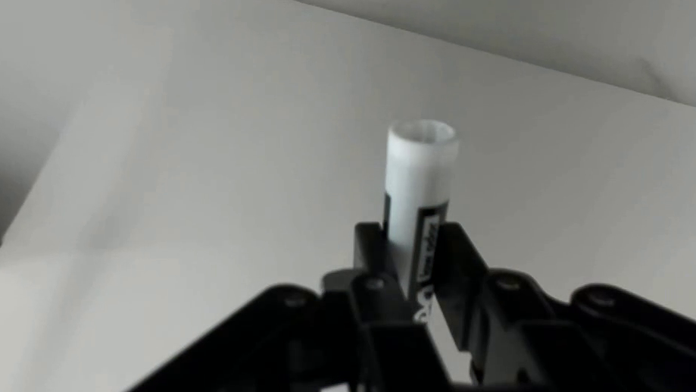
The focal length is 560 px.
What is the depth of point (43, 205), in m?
0.298
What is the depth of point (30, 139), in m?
0.325
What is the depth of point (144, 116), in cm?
33.8
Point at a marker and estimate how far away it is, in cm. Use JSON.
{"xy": [424, 142], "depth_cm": 14.3}
